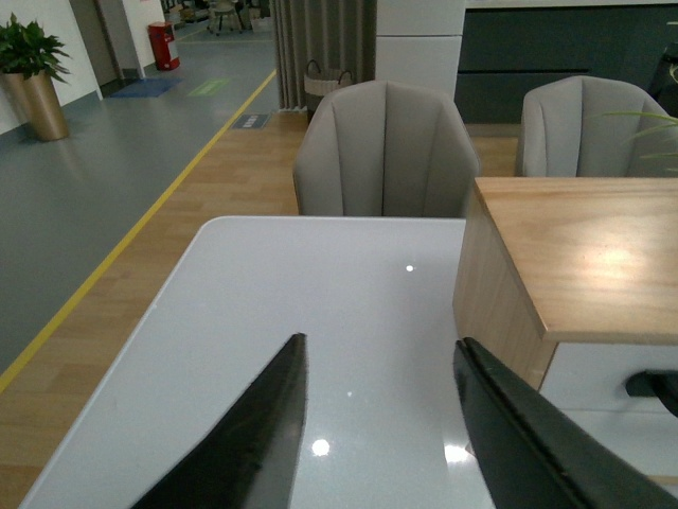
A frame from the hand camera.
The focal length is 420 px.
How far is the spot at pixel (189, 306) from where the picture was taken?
Looks like 65.2 centimeters.
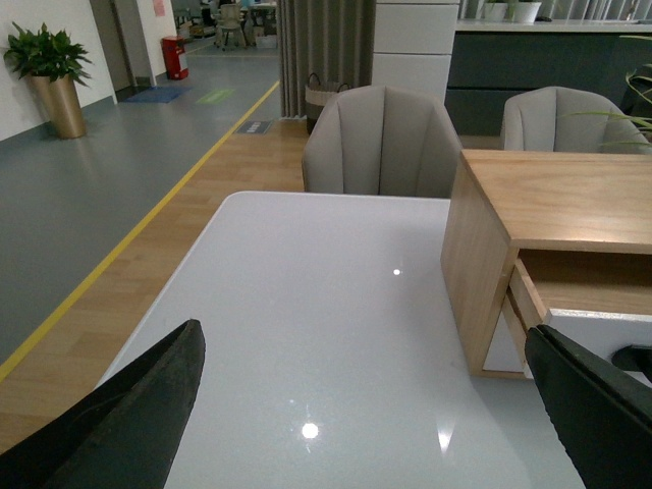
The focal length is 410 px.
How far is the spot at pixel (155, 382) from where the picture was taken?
Looks like 7.7 centimeters.
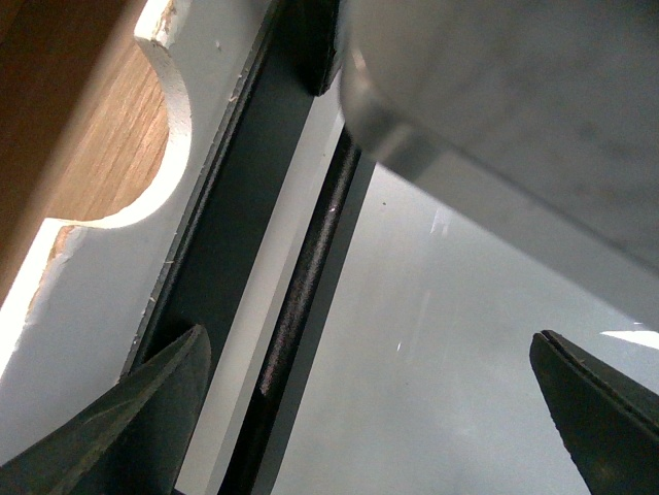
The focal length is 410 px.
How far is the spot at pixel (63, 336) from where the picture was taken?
Looks like 7.6 centimeters.
